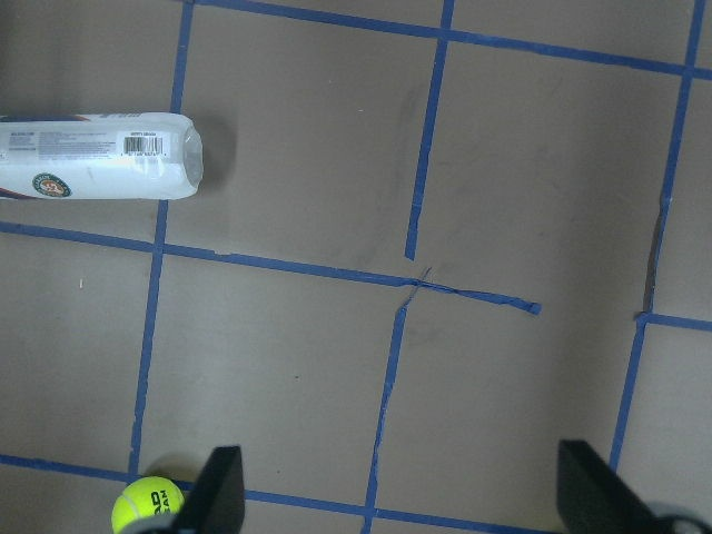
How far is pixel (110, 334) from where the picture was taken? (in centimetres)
50.6 cm
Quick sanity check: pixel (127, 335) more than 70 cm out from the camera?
no
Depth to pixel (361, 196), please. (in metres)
0.498 m
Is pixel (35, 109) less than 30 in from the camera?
yes
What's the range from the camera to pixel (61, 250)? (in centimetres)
50.2 cm
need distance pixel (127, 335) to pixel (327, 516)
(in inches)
10.6 in
